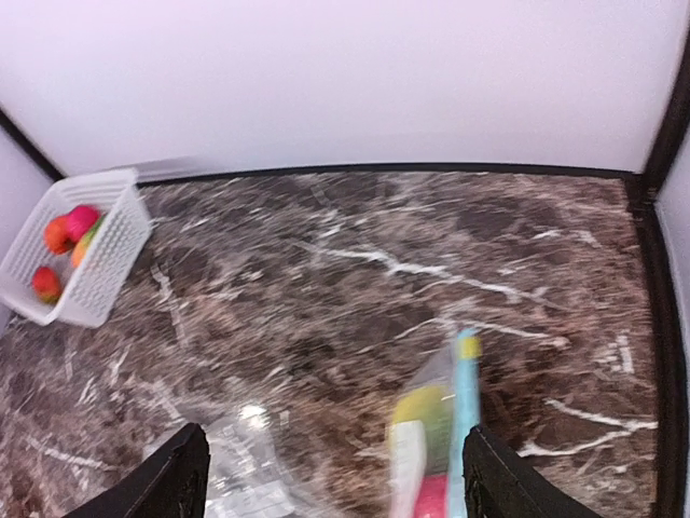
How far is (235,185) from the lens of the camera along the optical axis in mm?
559

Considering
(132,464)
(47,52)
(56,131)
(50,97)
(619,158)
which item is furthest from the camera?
(56,131)

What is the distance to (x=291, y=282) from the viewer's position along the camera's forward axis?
425mm

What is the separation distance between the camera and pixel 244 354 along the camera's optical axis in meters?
0.391

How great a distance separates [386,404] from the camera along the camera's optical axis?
31.9 centimetres

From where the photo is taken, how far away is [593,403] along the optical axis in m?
0.256

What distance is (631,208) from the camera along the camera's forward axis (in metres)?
0.341

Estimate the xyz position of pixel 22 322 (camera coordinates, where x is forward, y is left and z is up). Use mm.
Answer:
(575, 656, -130)

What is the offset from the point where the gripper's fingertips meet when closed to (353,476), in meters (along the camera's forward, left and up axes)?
(0.196, -0.016, -0.140)

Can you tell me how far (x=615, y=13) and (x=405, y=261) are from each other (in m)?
0.355

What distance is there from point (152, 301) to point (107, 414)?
0.568ft

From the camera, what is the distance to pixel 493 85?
361mm

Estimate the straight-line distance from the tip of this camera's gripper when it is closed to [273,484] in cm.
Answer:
26.9

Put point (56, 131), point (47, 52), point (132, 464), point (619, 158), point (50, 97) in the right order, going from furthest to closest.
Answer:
point (56, 131), point (50, 97), point (47, 52), point (619, 158), point (132, 464)

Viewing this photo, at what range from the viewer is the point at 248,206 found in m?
0.520

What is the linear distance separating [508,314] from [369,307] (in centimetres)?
14.1

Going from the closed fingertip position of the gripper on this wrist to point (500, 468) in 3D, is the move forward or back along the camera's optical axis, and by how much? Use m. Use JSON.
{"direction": "back", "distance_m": 0.024}

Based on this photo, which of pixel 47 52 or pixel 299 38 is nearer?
pixel 299 38

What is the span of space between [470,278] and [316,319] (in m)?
0.167

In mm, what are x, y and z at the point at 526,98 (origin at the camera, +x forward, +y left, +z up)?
(360, -221, 186)

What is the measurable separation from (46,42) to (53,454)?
2.116ft

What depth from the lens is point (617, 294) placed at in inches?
11.72

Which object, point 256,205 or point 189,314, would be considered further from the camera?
point 256,205

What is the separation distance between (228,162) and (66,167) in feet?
1.667

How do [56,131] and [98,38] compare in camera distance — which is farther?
[56,131]

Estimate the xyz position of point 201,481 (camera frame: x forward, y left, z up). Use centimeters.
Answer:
(8.6, 3.7, -6.2)

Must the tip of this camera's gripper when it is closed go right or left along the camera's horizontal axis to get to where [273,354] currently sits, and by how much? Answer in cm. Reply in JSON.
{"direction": "left", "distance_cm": 6.6}
